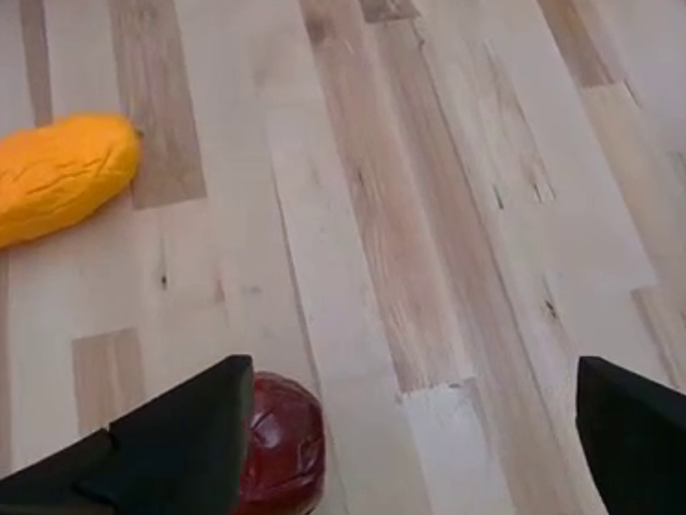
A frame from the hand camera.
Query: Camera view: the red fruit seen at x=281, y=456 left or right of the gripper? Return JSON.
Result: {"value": "left"}
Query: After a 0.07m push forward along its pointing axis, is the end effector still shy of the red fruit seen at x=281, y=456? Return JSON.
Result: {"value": true}
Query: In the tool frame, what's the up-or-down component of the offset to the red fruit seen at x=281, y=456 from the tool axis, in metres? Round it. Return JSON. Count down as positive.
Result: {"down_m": 0.11}
